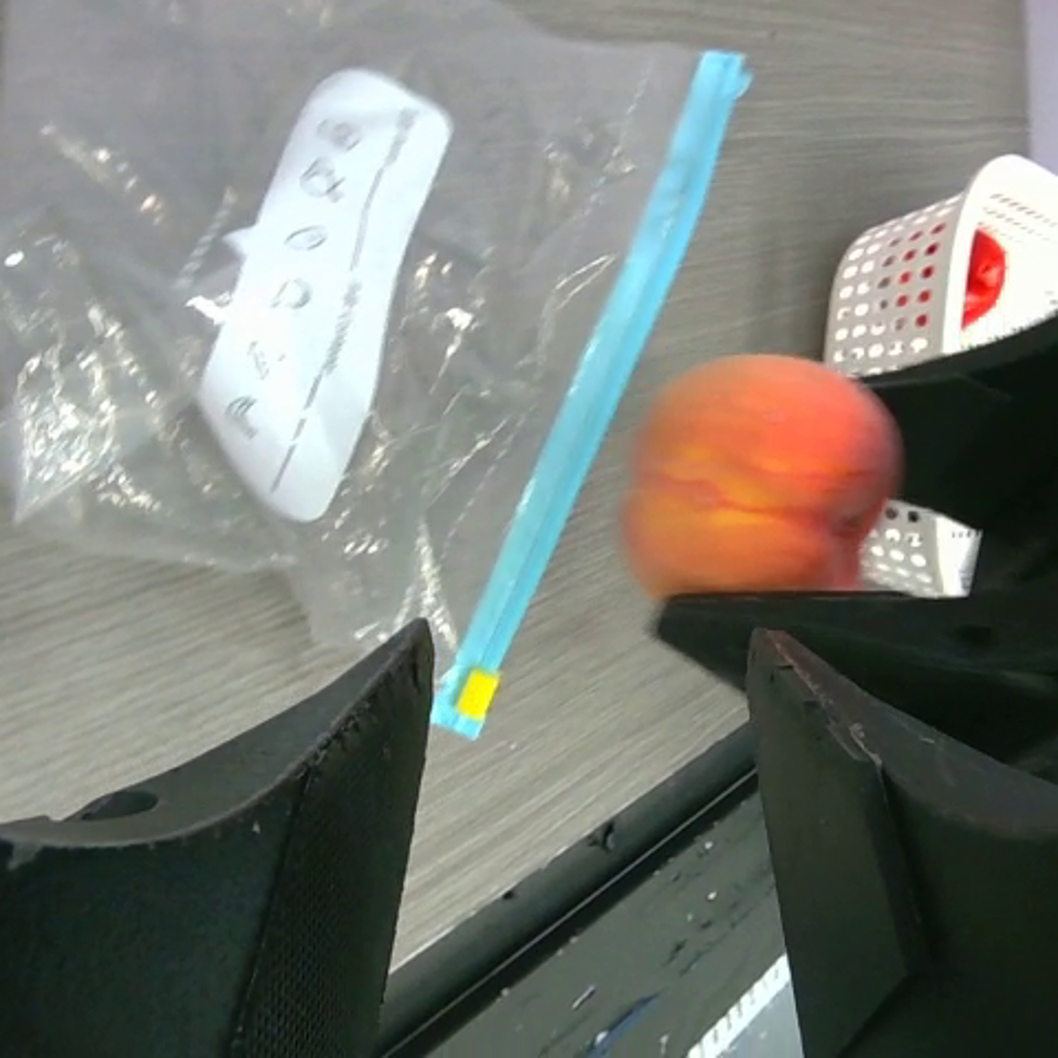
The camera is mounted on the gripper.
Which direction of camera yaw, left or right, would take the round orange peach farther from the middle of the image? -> left
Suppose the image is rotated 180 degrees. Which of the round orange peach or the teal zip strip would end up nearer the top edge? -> the round orange peach
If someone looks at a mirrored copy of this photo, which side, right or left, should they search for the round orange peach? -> left
